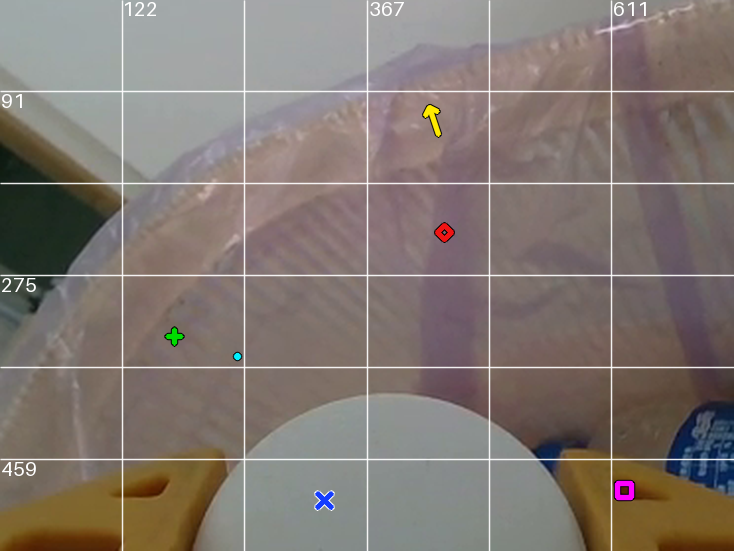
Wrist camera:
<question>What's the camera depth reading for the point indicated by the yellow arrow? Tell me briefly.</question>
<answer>About 167 mm.</answer>
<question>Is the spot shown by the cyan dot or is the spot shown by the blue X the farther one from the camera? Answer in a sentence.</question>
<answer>That would be the spot shown by the cyan dot.</answer>
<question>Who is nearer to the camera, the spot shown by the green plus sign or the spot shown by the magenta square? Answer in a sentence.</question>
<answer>That's the spot shown by the magenta square.</answer>
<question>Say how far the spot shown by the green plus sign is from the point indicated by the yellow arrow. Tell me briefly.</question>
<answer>roughly 98 mm</answer>
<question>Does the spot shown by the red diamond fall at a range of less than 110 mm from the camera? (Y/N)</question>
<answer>N</answer>
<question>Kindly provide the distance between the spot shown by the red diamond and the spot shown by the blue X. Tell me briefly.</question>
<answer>Around 128 mm.</answer>
